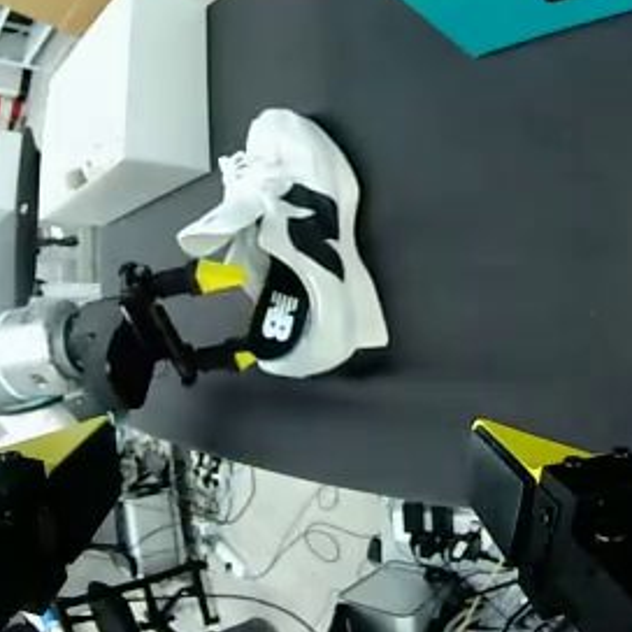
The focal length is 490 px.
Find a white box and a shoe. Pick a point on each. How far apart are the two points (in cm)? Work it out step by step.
White box: at (124, 131), depth ≈ 58.9 cm
Shoe: at (279, 224), depth ≈ 43.5 cm
Gap across the image ≈ 24.4 cm
Depth gap = 58.9 − 43.5 = 15.4 cm
Straight-line distance = √(gap across the image² + depth gap²) = √(24.4² + 15.4²) = 28.9 cm
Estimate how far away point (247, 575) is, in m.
1.718
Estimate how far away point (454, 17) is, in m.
0.349
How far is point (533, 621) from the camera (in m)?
0.799
